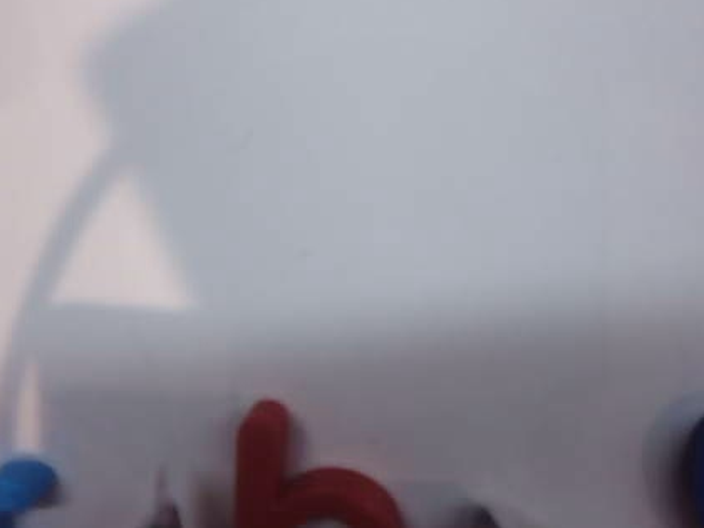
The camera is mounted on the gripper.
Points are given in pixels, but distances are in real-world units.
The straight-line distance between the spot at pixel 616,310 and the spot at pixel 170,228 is 2.3 in.
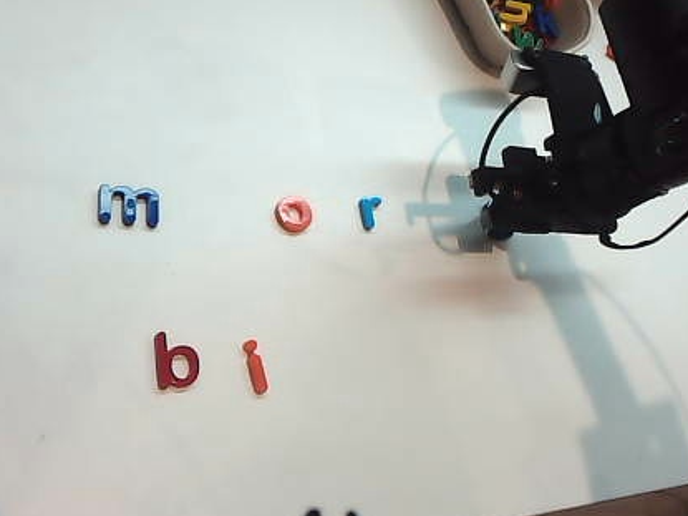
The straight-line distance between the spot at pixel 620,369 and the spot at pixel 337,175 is 10.6 in.
